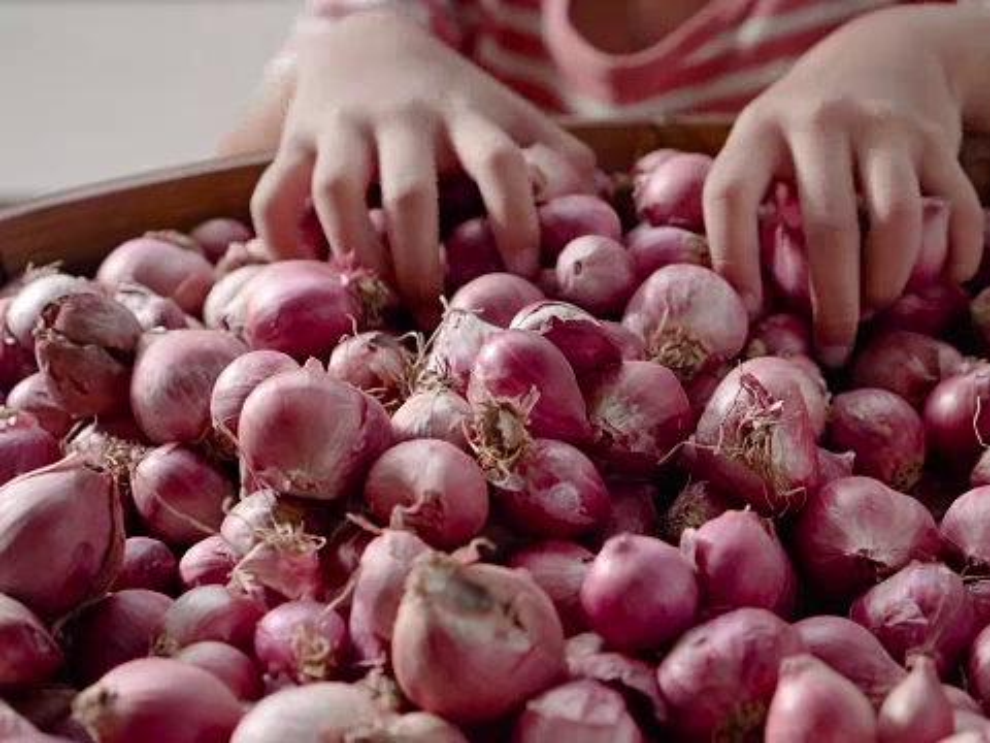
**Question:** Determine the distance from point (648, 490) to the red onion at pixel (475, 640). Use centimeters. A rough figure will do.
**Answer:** 10 cm

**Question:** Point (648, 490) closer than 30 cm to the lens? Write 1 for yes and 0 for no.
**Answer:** 0

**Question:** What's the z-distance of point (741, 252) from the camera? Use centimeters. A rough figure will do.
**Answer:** 58 cm

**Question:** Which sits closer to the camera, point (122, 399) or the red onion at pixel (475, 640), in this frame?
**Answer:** the red onion at pixel (475, 640)

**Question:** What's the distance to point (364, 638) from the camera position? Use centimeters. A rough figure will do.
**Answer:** 45 cm

